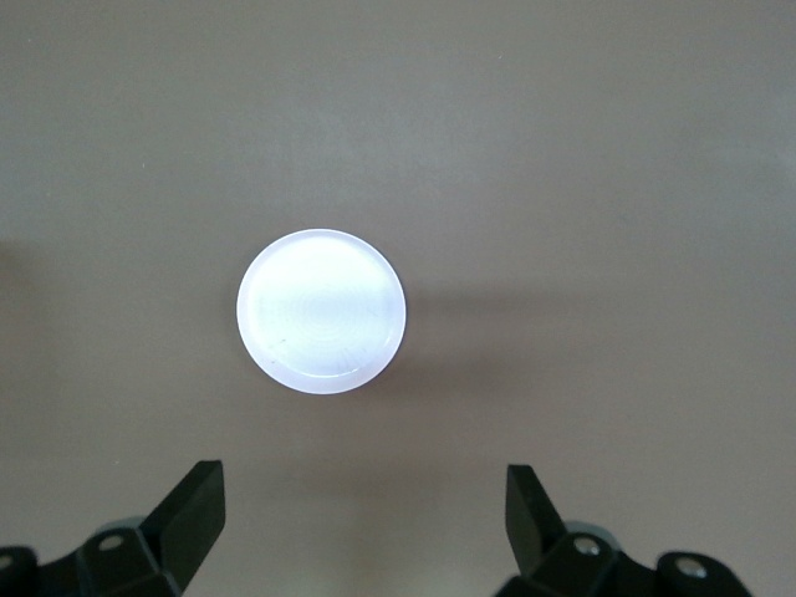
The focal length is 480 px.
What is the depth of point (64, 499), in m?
0.579
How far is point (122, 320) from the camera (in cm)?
54.4
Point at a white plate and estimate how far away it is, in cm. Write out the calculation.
Pixel: (321, 305)
Endpoints: (238, 311), (404, 311)
Size in pixels = 404 − 238 = 166 px
Physical size ≈ 18.4 cm
Depth = focal length × physical size / size in pixels = 480 × 18.4 / 166 = 53.2 cm
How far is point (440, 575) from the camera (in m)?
0.607
